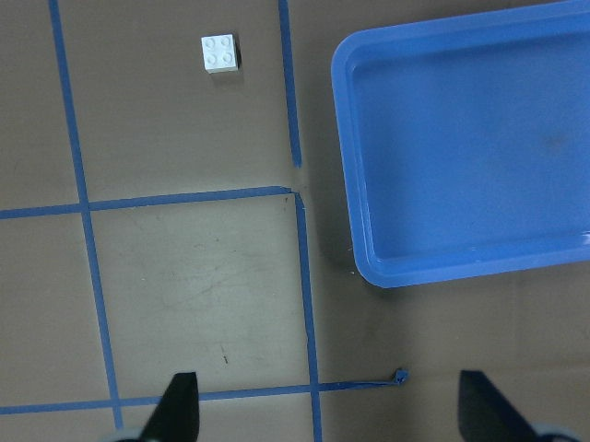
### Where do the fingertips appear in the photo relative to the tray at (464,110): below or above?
below

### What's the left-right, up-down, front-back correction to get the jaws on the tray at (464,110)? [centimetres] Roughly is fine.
right 16 cm, up 14 cm, forward 32 cm

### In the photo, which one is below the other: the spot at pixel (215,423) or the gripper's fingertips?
the spot at pixel (215,423)

